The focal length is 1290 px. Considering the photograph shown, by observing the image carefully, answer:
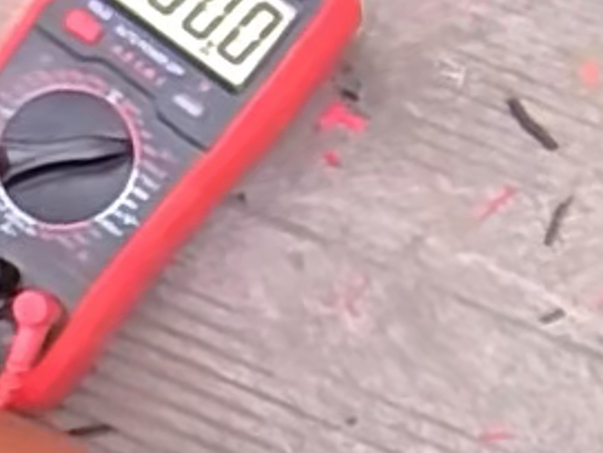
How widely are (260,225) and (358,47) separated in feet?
0.26

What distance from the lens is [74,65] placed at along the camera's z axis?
1.432 ft

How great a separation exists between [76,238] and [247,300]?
0.07 meters

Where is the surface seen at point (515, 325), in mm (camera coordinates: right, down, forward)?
(77, 35, 460)

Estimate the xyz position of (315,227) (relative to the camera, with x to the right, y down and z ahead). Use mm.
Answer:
(5, 0, 469)

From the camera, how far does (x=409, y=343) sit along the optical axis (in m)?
0.46

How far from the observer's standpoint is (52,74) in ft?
1.43

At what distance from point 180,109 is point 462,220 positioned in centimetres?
11.3

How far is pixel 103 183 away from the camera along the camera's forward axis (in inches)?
17.00

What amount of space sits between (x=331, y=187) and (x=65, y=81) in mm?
103

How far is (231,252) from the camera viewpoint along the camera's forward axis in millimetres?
468

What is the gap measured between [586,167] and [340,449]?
13.8cm

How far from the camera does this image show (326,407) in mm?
451

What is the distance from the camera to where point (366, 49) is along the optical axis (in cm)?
49.0

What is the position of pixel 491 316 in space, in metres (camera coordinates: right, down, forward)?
(0.068, 0.032, 0.461)

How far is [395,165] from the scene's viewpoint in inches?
18.77

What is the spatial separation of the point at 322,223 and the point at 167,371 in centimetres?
7.7

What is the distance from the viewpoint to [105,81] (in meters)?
0.43
